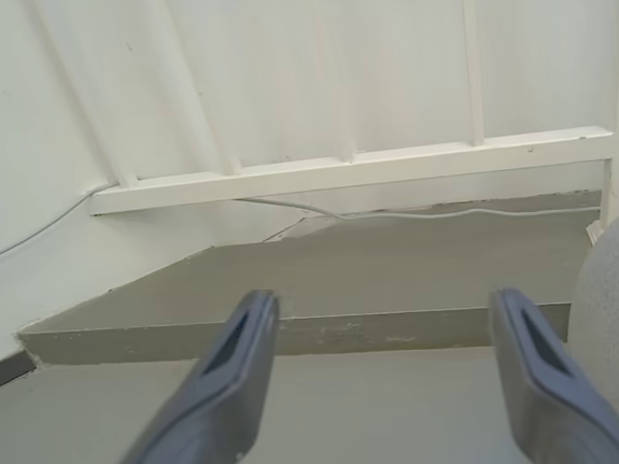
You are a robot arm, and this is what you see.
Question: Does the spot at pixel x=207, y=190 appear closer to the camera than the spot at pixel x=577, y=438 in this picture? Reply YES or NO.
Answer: NO

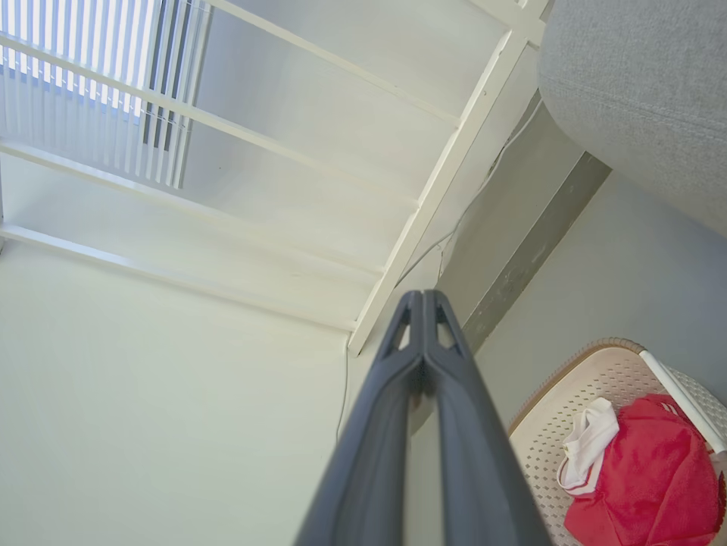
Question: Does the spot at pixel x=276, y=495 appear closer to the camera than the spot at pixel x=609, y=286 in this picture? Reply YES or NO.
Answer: NO

